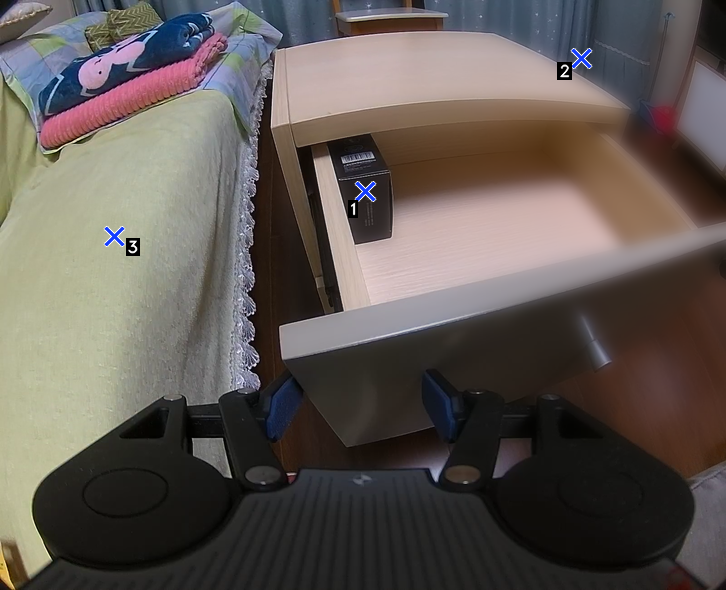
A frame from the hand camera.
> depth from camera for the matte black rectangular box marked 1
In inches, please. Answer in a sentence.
Seen from the camera, the matte black rectangular box marked 1 lies at a depth of 10.8 inches.
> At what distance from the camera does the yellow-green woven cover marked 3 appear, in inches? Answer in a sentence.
The range from the camera to the yellow-green woven cover marked 3 is 11.1 inches.
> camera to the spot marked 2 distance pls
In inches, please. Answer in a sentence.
By my estimate, the spot marked 2 is 50.9 inches from the camera.
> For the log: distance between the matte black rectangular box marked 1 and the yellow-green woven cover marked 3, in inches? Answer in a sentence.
The direct distance between the matte black rectangular box marked 1 and the yellow-green woven cover marked 3 works out to 10.5 inches.
